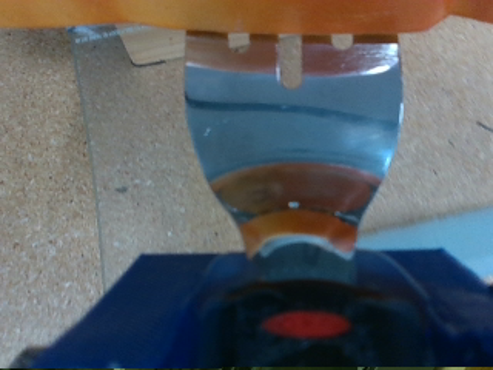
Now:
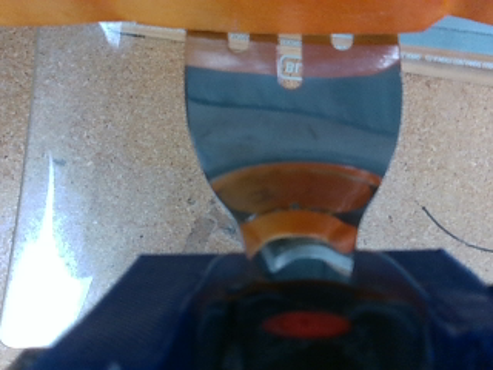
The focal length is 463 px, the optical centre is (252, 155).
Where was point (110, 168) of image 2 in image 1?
[168, 181]
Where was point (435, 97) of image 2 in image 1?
[446, 26]
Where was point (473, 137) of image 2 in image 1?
out of view
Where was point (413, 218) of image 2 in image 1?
[471, 136]
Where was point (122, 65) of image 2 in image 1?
[153, 91]
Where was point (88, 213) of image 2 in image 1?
[161, 228]
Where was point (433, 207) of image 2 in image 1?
[487, 120]
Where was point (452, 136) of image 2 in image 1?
[476, 53]
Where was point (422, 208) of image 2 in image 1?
[477, 125]
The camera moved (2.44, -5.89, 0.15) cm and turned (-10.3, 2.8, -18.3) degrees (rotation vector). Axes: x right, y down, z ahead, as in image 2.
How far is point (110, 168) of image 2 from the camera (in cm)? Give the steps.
Same point in image 1: (168, 181)
Lens distortion: small
With the camera's turn undone = (168, 181) rotated by (10.3, -2.8, 18.3) degrees = (153, 67)
Disparity in y = 67 - 168 = -101 px
Pixels from centre = 67 - 155 = -88 px
Depth = (focal length × move down - pixels from centre × move ahead) / disparity = (463 × (-5.89) - (-88) × 0.15) / (-101) = (-2727.07 - (-13.2)) / (-101) = -2713.87 / (-101) = 26.9 cm
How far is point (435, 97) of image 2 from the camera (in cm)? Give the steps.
Same point in image 1: (446, 26)
Lens distortion: too large to triangulate
Depth by eye ≈ 29.5 cm
